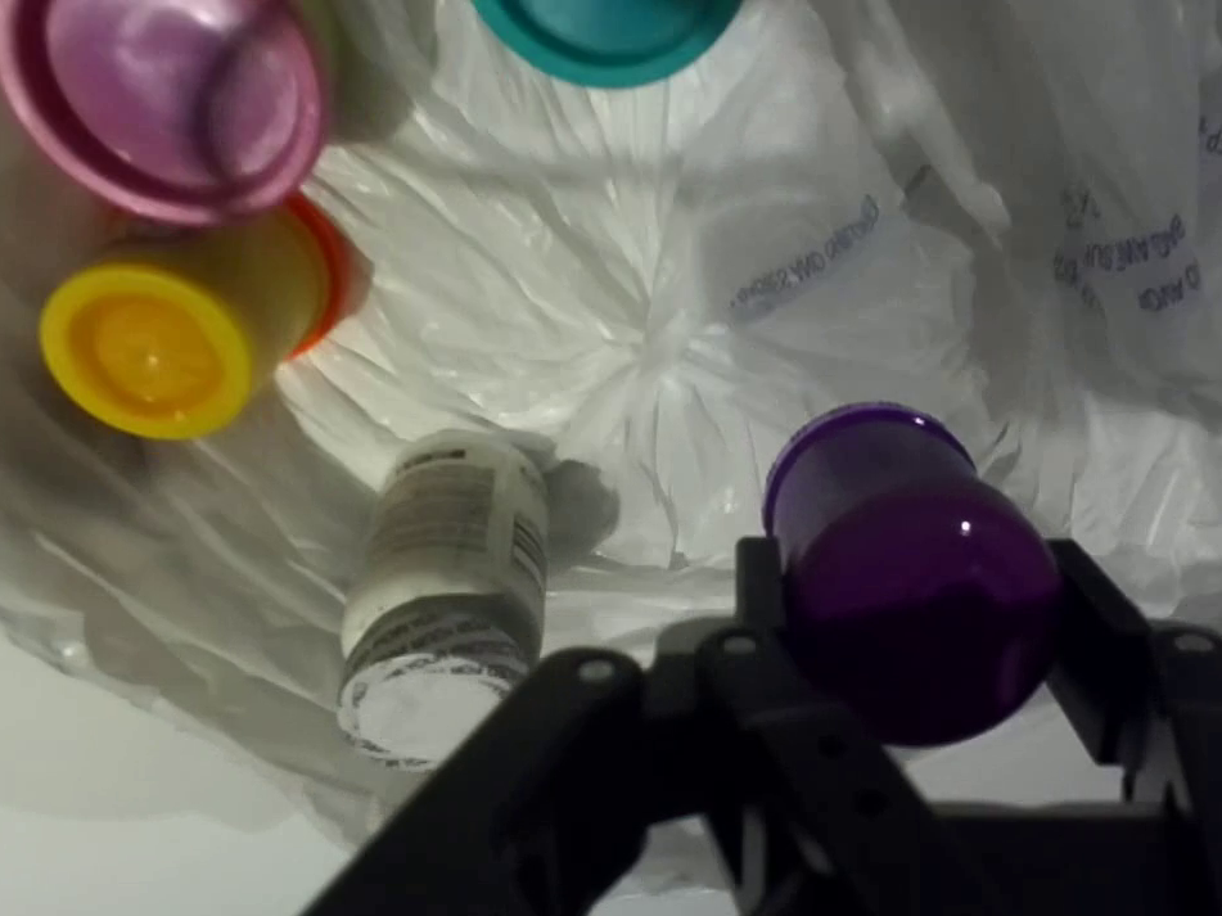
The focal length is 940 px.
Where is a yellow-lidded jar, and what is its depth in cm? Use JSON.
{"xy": [177, 319], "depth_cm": 18.0}
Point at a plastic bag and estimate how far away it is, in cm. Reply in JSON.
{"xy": [754, 242], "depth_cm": 23.2}
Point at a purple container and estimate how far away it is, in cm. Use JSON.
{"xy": [915, 556], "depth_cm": 14.4}
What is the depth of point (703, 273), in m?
0.234
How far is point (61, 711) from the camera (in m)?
0.304
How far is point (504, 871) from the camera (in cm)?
8.6
